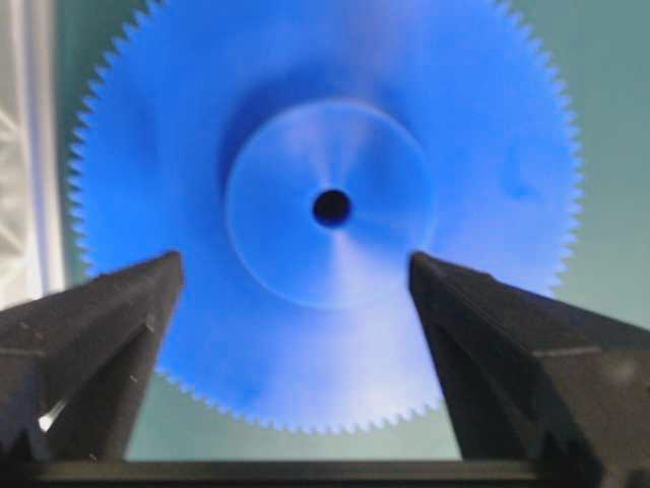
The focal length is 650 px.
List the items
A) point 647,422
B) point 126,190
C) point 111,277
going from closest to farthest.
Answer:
point 647,422 < point 111,277 < point 126,190

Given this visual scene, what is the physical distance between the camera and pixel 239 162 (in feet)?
0.626

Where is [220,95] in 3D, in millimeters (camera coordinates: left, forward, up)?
(27, 188, 42)

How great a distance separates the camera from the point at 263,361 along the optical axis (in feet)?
0.698

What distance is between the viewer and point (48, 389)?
0.095m

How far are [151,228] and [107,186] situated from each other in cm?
1.8

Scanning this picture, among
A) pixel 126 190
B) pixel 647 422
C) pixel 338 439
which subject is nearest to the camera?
pixel 647 422

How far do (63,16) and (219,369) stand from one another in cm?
12.1

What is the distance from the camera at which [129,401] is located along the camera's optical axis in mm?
132

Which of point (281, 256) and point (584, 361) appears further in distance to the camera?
point (281, 256)

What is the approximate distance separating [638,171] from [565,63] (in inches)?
1.76

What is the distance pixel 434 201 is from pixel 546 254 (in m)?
0.044

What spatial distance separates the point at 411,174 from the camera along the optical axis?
195 mm

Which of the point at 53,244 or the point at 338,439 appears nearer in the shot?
the point at 53,244

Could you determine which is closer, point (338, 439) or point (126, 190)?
point (126, 190)

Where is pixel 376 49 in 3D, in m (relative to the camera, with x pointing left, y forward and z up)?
(-0.018, 0.190, 0.056)

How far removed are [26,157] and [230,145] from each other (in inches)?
2.24

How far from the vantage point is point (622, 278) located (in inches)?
8.80

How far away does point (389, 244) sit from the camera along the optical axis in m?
0.199

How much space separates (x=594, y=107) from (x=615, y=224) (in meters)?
0.041

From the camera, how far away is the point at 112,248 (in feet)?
0.659

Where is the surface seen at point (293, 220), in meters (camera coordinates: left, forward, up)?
(0.006, 0.193, 0.006)

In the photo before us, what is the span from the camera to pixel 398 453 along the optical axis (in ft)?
0.774
